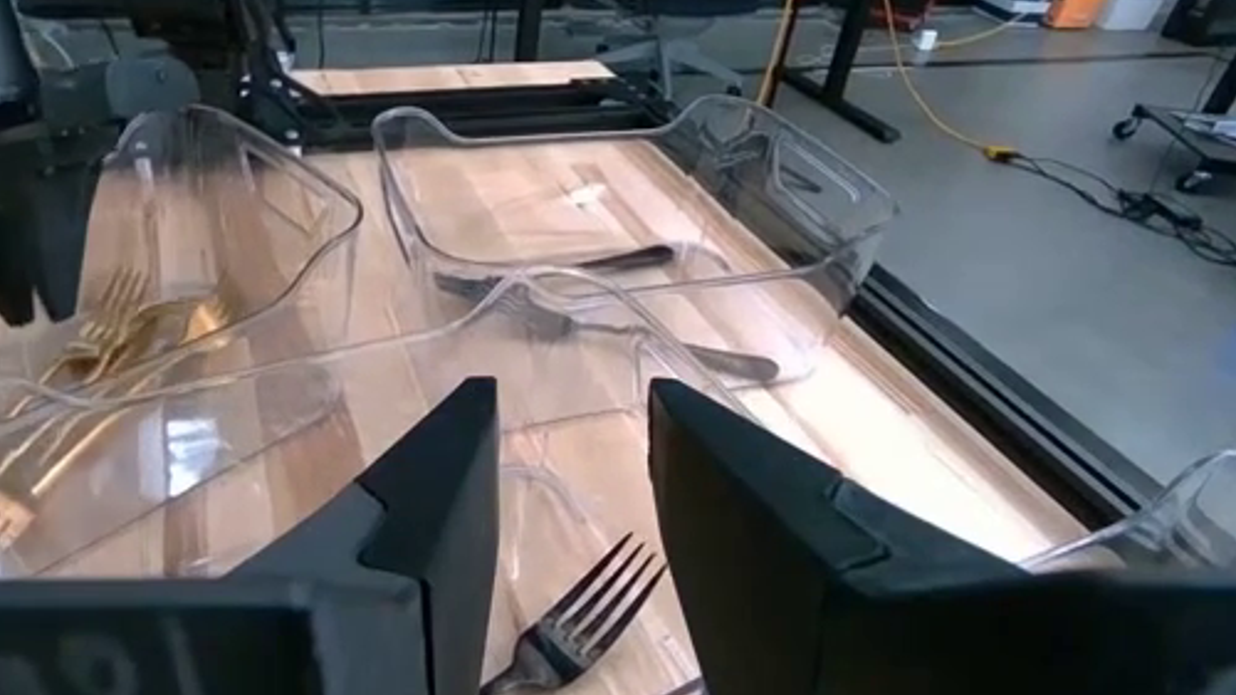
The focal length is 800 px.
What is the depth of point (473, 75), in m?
0.798
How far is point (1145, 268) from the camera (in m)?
2.450
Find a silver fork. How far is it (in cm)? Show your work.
Position in the image: (574, 604)
Edge pixels: (550, 608), (598, 658)
Size in the image = sqrt((598 - 550)^2 + (658 - 608)^2) = 69 px
True size: about 2.5 cm
Distance from the camera = focal length * true size / size in the image = 800 * 2.5 / 69 = 29.0 cm
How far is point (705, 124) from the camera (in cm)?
62.4
